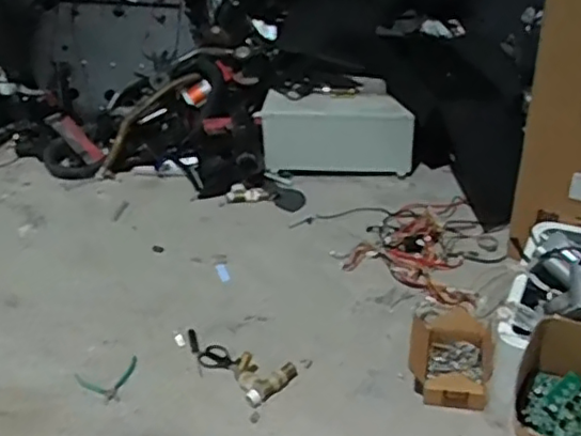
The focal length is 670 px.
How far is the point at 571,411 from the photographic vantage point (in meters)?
0.986

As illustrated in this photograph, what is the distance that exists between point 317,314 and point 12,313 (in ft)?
2.325

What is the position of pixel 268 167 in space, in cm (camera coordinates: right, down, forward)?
(-6.2, -14.3, 189.3)

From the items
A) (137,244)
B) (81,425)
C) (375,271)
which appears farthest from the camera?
(137,244)

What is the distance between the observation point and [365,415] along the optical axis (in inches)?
48.75

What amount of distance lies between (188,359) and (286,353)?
0.202 m

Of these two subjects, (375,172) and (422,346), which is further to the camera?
(375,172)

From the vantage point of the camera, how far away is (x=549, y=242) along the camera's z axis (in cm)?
122.7

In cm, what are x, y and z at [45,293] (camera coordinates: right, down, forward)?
(-58.2, 17.9, 160.8)

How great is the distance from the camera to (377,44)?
1.812 m

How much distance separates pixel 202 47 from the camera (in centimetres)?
207.9

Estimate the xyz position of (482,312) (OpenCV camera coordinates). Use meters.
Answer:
(0.414, 0.204, 1.436)

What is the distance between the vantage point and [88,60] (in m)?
2.162

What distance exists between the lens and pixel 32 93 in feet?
7.176

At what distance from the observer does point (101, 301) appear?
1553 millimetres

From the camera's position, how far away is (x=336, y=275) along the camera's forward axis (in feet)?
5.044

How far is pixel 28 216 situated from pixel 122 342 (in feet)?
2.009

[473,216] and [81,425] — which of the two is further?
[473,216]

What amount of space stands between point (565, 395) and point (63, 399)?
0.922 meters

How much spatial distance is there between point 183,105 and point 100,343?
85.0cm

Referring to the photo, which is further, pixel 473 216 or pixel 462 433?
pixel 473 216

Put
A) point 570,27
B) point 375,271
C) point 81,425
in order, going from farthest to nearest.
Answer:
1. point 375,271
2. point 81,425
3. point 570,27

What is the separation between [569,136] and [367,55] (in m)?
0.743
